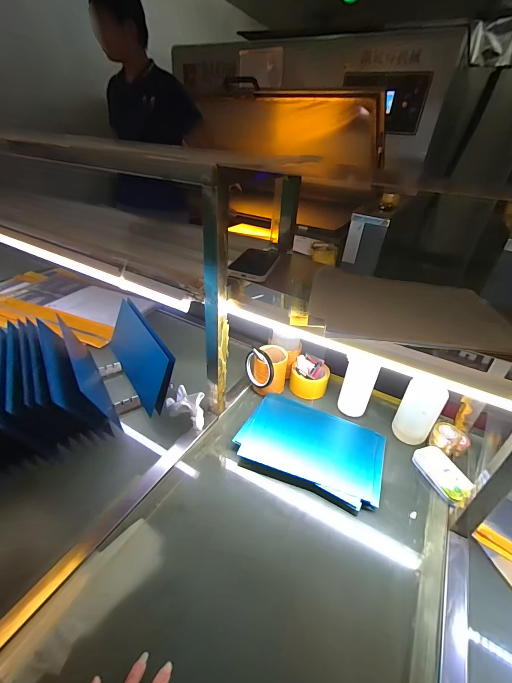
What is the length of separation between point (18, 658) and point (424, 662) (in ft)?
1.608

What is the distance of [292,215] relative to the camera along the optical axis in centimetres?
69.3

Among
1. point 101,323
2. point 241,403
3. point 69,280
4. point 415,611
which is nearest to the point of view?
point 415,611

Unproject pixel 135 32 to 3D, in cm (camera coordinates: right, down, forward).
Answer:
(-53.6, -137.6, 137.7)

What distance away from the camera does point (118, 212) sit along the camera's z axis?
1.125 m

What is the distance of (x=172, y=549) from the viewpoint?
468mm

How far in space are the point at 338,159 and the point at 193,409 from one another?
5.086ft

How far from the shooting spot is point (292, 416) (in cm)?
69.5

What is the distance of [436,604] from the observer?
44.2 cm

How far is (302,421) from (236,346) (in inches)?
10.06

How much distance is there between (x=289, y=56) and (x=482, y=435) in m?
2.090

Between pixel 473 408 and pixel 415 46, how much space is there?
1667 millimetres

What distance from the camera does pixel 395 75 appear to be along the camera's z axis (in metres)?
1.521

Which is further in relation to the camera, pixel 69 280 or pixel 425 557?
pixel 69 280

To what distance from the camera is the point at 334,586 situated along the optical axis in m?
0.463

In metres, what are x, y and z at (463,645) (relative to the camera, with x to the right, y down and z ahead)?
(0.271, 0.395, 0.403)

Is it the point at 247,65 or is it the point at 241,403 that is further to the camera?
the point at 247,65

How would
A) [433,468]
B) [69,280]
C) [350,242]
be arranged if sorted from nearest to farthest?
[433,468] < [69,280] < [350,242]

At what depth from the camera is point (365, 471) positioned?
58.5cm

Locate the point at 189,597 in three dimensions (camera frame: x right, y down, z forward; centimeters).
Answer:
(-8.9, 34.2, 41.4)

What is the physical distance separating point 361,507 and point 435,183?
214.6 centimetres

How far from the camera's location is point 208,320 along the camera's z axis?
57.2cm

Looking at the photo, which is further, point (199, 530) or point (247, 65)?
point (247, 65)
